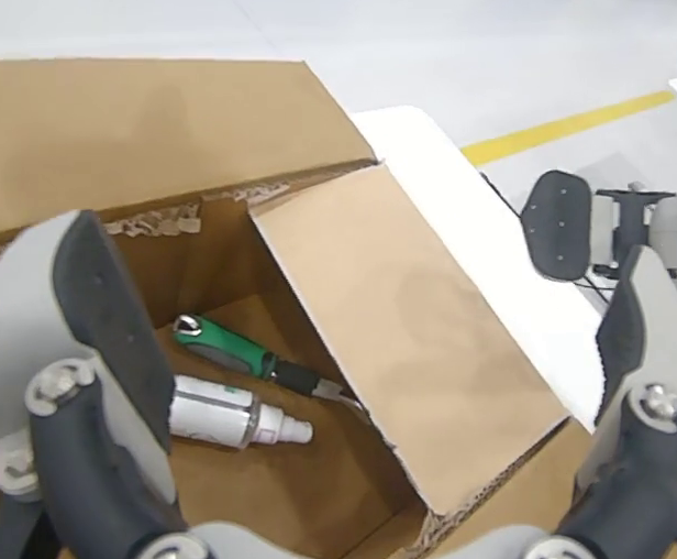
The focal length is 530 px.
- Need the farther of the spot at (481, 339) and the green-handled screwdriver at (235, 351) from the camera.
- the green-handled screwdriver at (235, 351)
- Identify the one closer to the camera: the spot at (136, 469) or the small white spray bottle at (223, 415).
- the spot at (136, 469)
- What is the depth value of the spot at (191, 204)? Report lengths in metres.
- 0.331 m
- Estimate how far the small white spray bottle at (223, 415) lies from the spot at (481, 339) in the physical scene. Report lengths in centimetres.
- 18.6 cm
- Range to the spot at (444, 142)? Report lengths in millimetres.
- 744 mm
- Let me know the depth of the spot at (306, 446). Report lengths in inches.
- 17.0 in
